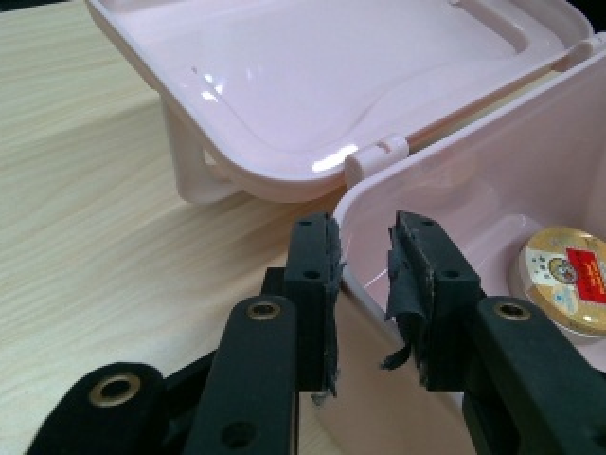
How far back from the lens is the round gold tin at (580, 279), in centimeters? 22.6 centimeters
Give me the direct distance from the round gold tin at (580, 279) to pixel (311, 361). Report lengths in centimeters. 21.5 centimeters
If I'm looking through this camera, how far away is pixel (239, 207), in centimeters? 27.0 centimeters
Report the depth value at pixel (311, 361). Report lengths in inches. 3.1 inches
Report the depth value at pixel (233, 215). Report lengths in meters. 0.266 meters
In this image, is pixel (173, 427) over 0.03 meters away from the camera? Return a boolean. true
